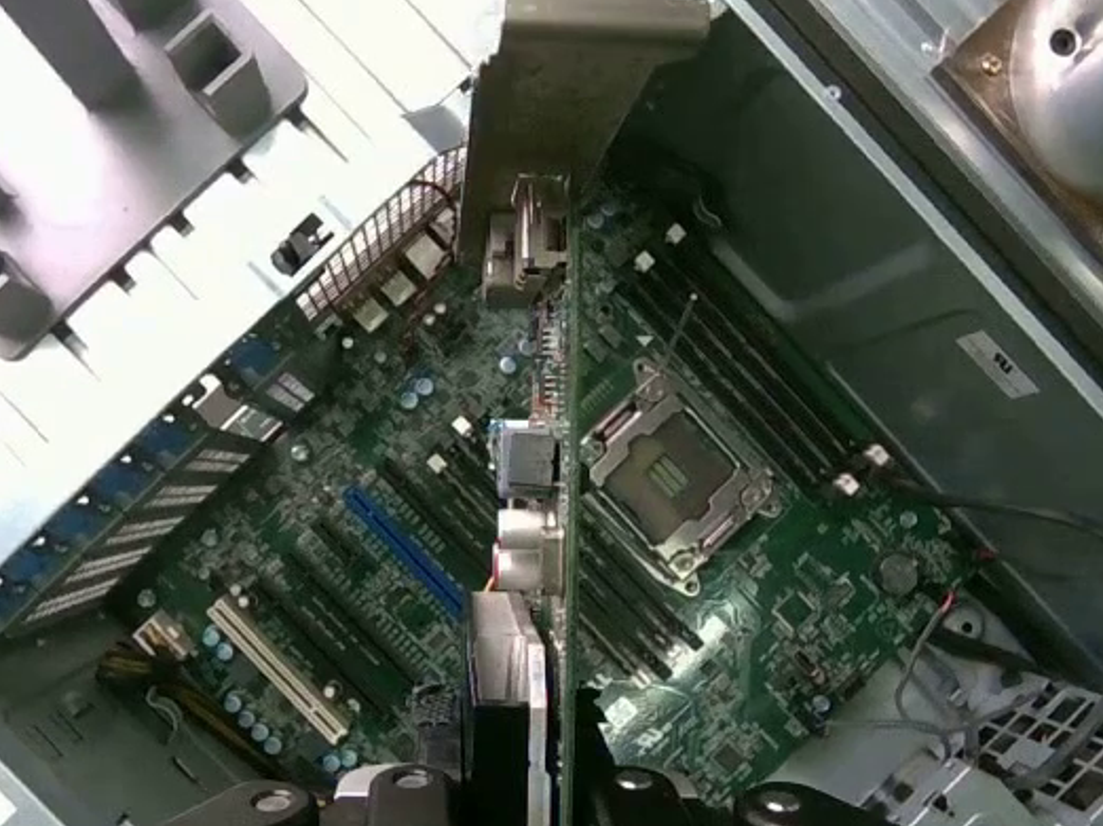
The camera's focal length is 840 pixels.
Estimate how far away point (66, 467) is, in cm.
24.5
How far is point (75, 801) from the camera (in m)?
0.263
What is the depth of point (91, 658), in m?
0.344
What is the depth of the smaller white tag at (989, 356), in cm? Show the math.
Physical size: about 3.2 cm
Opposite edges: (967, 334), (1029, 396)
Size in pixels = sqrt((1029 - 967)^2 + (396 - 334)^2) = 88 px
Depth = focal length * physical size / size in pixels = 840 * 3.2 / 88 = 30.5 cm
